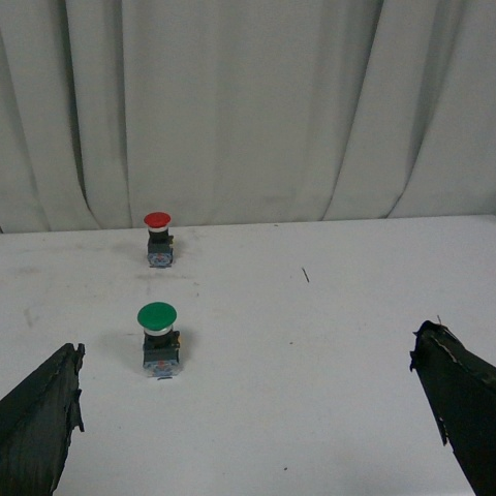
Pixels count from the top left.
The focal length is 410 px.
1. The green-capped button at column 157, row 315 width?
Approximately 37 mm.
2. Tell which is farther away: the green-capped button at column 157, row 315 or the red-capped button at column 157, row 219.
The red-capped button.
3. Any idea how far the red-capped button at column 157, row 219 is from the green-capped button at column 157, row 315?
Approximately 213 mm.
